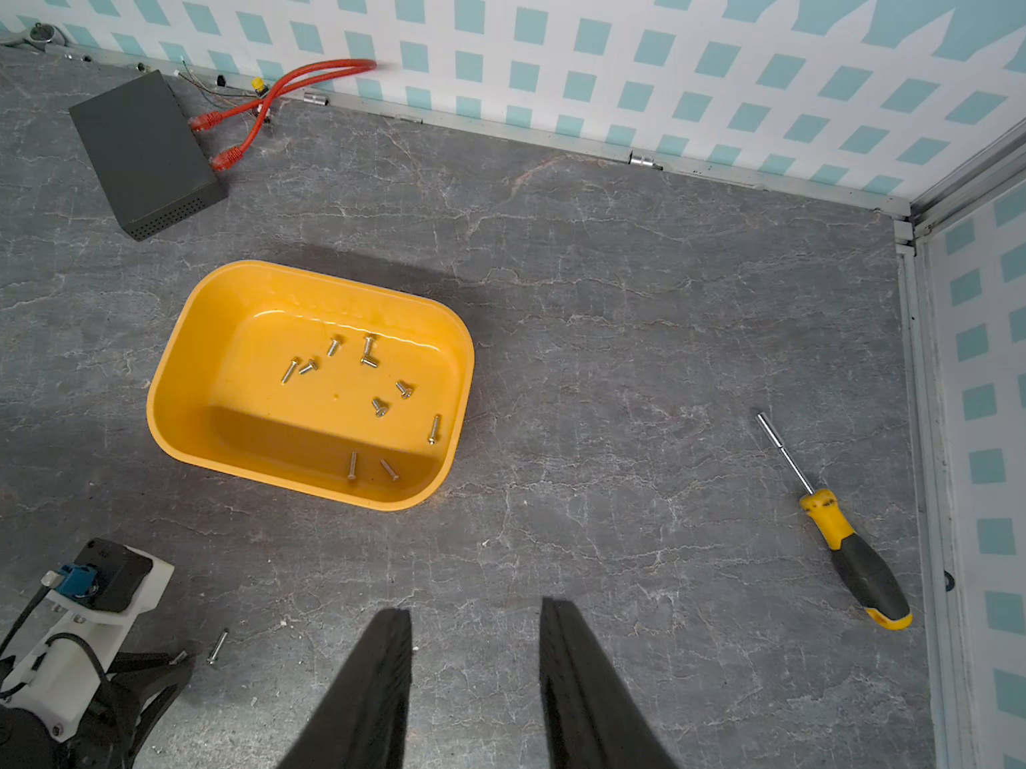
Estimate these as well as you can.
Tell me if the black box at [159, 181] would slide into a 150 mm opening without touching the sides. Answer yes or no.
Yes
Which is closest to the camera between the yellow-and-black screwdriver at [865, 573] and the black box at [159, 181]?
The yellow-and-black screwdriver
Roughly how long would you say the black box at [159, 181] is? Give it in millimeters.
161 mm
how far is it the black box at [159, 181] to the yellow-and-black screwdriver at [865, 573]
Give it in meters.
0.721 m
